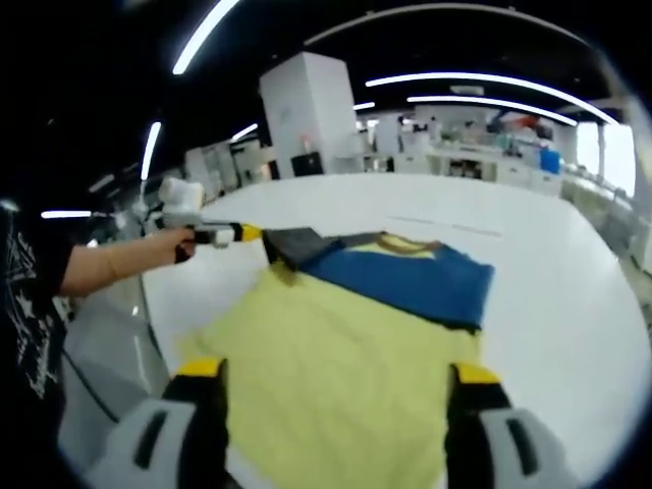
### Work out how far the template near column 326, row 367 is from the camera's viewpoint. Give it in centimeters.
21.3 centimeters

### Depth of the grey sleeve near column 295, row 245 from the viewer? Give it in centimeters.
38.2 centimeters

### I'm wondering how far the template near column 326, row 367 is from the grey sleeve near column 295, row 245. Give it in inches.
9.1 inches

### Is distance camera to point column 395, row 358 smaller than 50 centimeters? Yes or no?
yes

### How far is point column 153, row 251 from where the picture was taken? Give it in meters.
0.236 meters

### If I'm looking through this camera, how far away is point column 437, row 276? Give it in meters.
0.297 meters

